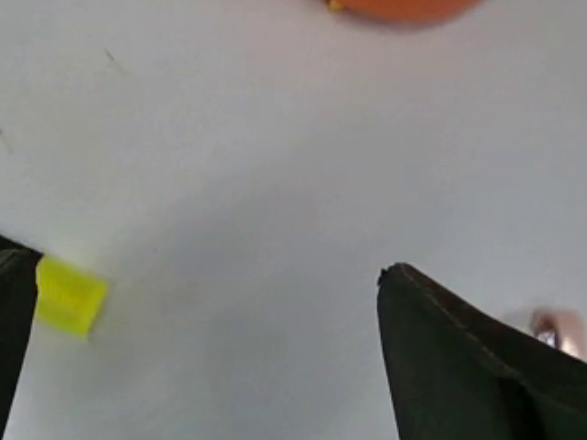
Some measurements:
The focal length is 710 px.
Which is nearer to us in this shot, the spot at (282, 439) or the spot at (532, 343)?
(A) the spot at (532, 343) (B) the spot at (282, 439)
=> (A)
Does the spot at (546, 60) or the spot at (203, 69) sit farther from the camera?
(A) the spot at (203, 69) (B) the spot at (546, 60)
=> (B)
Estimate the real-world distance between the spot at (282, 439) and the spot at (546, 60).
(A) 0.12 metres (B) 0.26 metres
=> (B)
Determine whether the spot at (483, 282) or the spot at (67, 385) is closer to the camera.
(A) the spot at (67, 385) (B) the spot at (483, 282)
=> (A)
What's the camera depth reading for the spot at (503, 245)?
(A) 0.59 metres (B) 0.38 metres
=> (B)
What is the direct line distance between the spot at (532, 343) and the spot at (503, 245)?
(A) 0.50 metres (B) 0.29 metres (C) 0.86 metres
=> (B)
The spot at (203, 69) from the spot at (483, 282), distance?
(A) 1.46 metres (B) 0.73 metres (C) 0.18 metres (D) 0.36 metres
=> (C)
